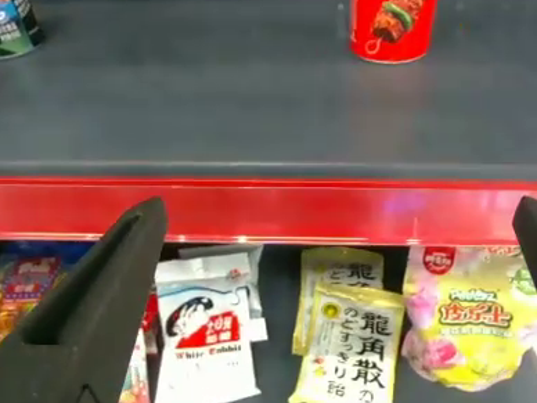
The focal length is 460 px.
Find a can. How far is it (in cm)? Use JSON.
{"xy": [392, 2], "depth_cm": 33.4}
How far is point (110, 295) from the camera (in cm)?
9.1
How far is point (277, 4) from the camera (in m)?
0.475
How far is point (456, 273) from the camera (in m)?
0.531
